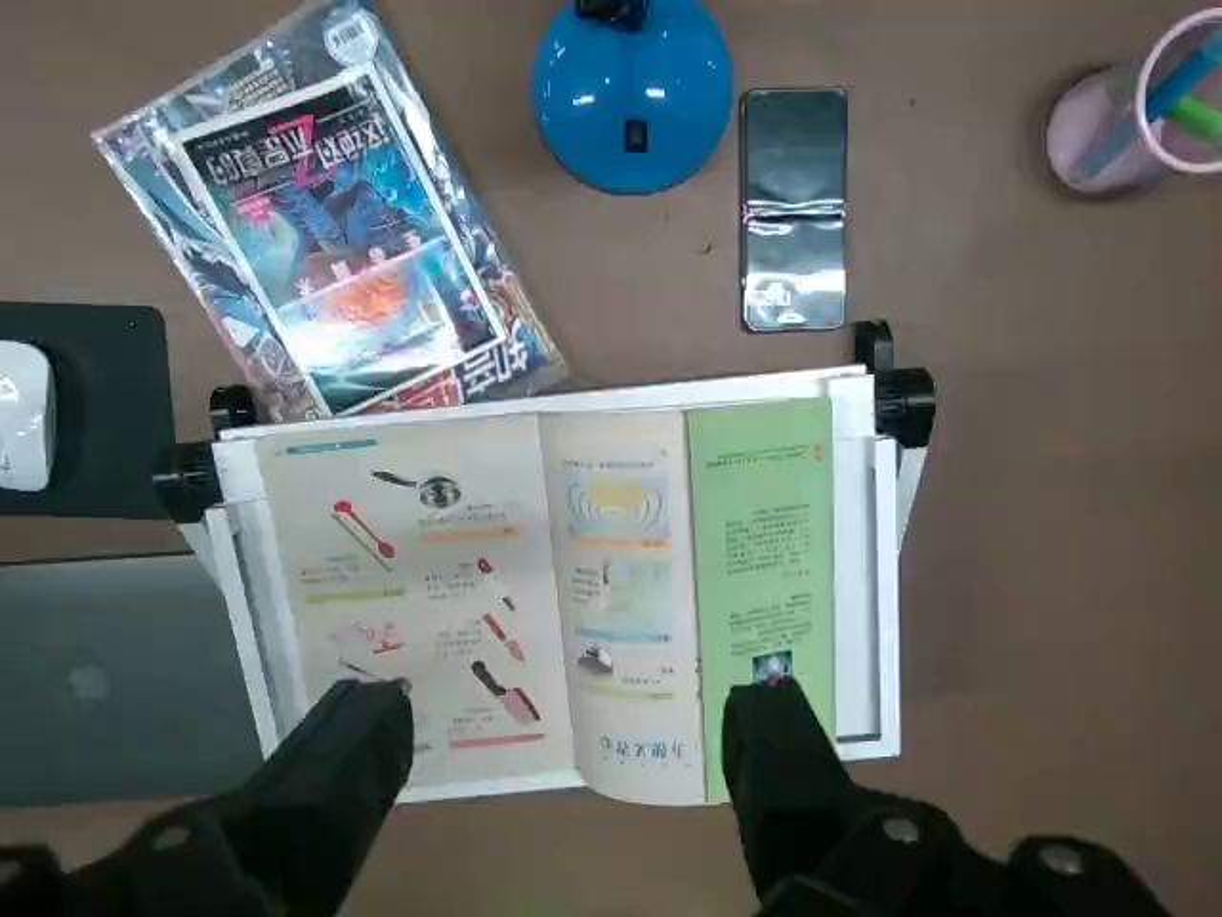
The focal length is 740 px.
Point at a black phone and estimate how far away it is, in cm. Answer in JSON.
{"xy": [793, 201], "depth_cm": 52.8}
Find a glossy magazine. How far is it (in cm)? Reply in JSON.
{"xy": [325, 201], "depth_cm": 50.4}
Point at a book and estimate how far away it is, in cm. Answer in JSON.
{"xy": [573, 574], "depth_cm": 44.0}
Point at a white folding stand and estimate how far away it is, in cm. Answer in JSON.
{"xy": [869, 574], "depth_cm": 46.6}
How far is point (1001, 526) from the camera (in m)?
0.586
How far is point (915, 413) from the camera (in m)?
0.430
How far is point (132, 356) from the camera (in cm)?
54.8
